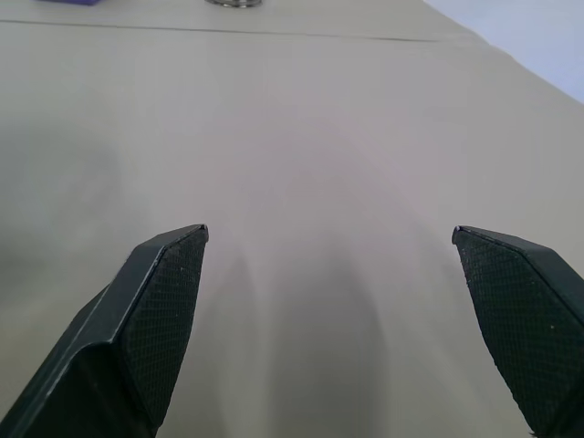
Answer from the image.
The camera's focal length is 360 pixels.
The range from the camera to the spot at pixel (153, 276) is 6.7 cm.
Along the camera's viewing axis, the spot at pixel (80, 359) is 5.4 cm out.
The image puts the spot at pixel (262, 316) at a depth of 12.0 cm.
